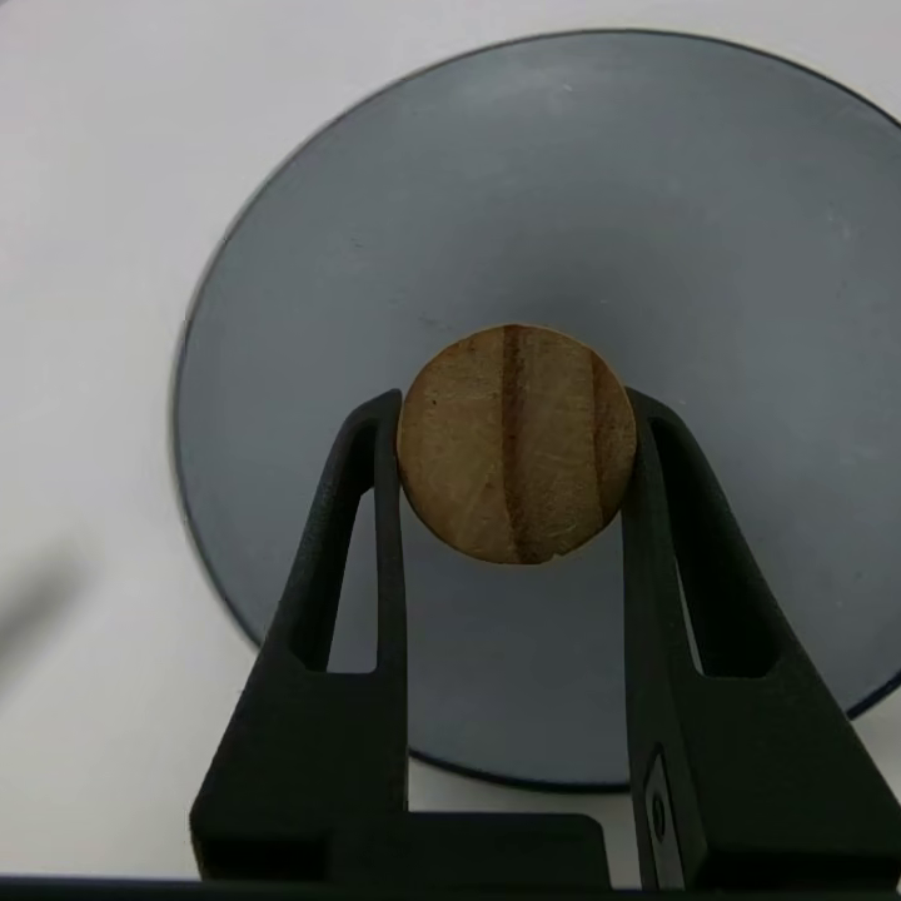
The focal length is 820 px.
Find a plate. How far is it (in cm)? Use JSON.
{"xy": [815, 288], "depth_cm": 23.7}
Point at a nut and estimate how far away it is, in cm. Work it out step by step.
Position in the image: (517, 444)
Endpoints: (485, 561), (544, 327)
Span in pixels = √((544 - 485)² + (561 - 327)²) = 241 px
Actual span ≈ 3.6 cm
Distance = focal length × actual span / span in pixels = 820 × 3.6 / 241 = 12.2 cm
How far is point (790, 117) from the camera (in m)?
0.255
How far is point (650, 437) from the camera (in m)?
0.122
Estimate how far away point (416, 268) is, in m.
0.270
